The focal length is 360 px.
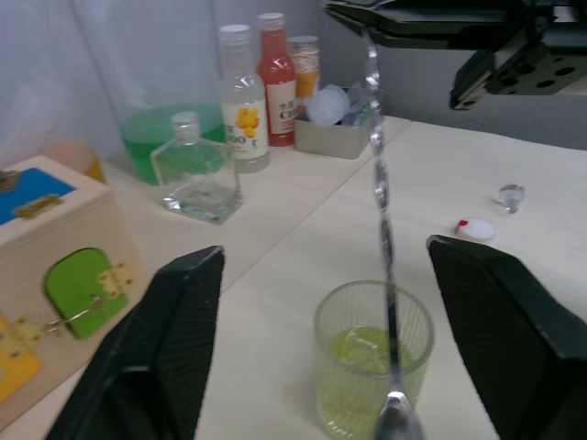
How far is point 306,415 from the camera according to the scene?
0.258 metres

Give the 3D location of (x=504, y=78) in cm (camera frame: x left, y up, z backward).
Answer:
(-9.0, 6.1, -15.2)

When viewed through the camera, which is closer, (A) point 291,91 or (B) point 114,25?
(B) point 114,25

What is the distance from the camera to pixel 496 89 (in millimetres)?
158

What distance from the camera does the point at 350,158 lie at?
561mm

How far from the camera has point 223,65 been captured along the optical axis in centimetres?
47.6

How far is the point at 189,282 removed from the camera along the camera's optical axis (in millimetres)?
73

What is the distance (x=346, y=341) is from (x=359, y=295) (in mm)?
33

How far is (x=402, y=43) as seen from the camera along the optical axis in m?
0.157

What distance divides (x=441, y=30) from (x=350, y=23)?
3.8 centimetres

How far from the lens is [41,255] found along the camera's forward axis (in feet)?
0.823

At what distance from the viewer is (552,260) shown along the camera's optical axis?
36.2cm

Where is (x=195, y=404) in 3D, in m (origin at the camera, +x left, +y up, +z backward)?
(0.019, -0.037, -0.073)

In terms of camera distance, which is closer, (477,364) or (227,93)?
(477,364)

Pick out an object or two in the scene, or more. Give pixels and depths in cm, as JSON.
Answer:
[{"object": "white-labelled bottle", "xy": [242, 102], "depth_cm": 48.8}, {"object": "square bottle", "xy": [197, 169], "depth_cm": 41.0}, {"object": "red bottle", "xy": [274, 77], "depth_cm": 55.1}]

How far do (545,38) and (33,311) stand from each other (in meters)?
0.331

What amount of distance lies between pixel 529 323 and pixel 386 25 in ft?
0.436

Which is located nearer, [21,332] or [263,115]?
[21,332]
